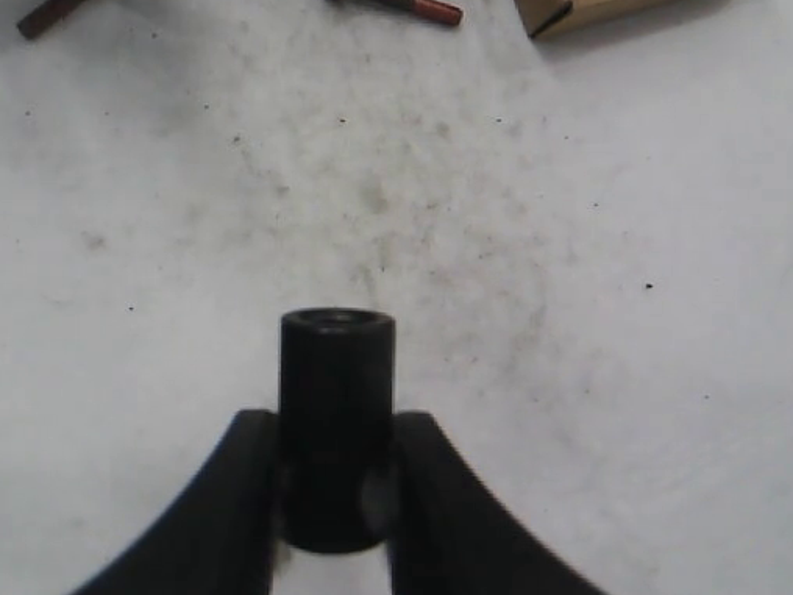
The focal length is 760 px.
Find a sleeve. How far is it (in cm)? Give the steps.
Pixel: (337, 366)
Edge pixels: (337, 308), (337, 553)
Size in the image = 553 - 308 = 245 px
Actual size ≈ 3.6 cm
Depth = focal length * actual size / size in the image = 760 * 3.6 / 245 = 11.2 cm
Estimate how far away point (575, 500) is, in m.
0.375
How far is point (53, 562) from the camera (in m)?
0.320
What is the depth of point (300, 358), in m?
0.111
